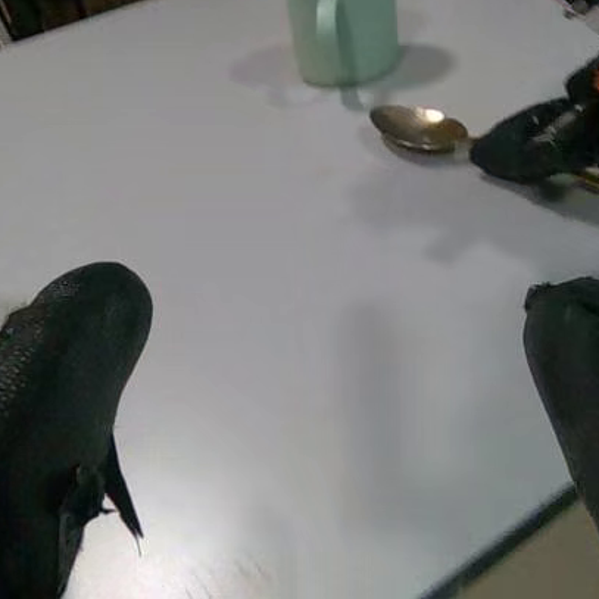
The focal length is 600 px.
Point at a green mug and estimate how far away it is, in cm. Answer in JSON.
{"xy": [342, 13], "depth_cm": 39.2}
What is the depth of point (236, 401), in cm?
23.0
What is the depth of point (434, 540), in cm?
17.6
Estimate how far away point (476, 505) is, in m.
0.181
